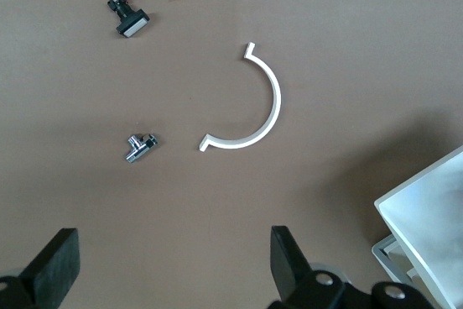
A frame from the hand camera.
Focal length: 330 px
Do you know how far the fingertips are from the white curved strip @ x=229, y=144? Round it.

38 cm

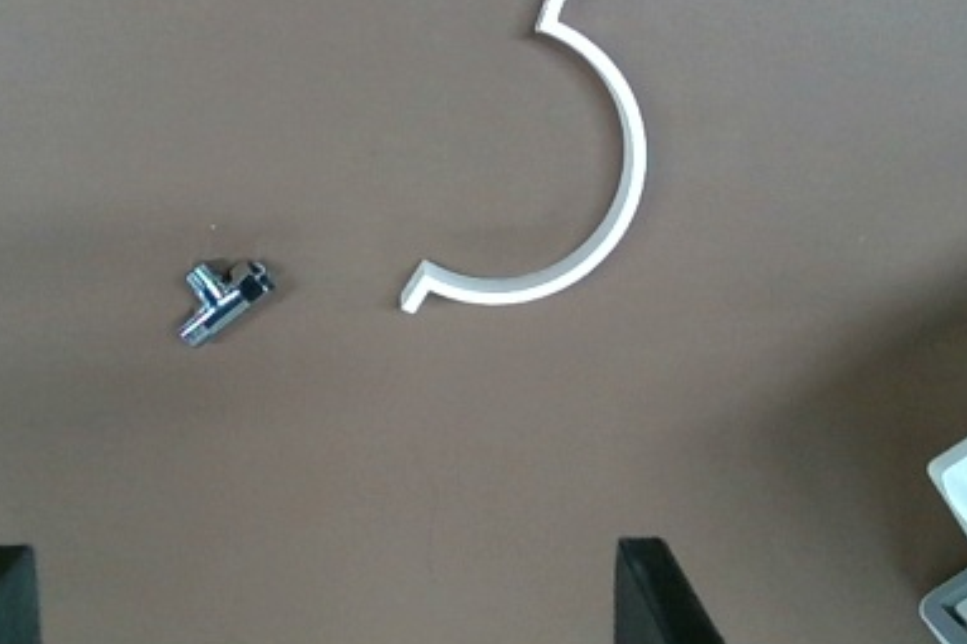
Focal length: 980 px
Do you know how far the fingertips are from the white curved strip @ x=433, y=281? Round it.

37 cm

